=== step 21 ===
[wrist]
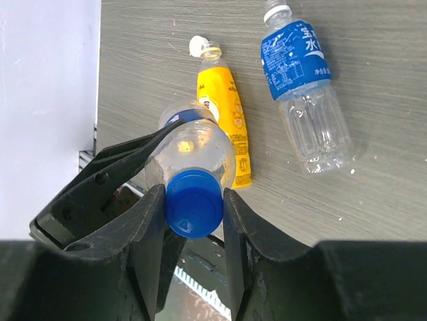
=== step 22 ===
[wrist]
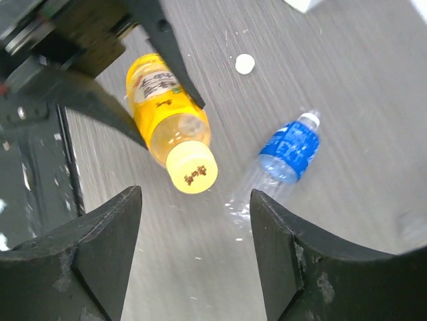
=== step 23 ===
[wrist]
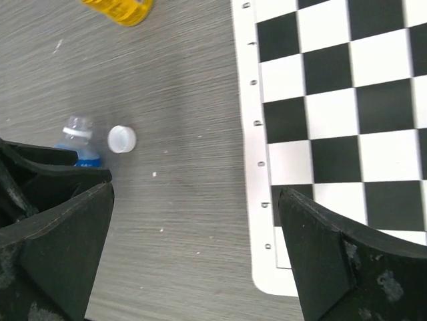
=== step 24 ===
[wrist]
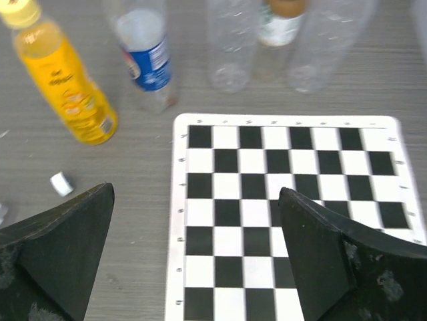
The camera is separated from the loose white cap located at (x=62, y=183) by 38.5 centimetres.
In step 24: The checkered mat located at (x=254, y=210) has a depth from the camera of 39.2 centimetres.
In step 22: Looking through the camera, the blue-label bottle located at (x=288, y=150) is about 39.2 centimetres away.
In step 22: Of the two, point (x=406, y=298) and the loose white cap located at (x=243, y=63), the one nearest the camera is point (x=406, y=298).
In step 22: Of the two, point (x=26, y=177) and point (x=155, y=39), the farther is point (x=26, y=177).
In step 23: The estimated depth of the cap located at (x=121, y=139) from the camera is 32.3 centimetres.
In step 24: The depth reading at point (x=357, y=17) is 32.6 centimetres.
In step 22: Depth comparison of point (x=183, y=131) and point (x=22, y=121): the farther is point (x=22, y=121).
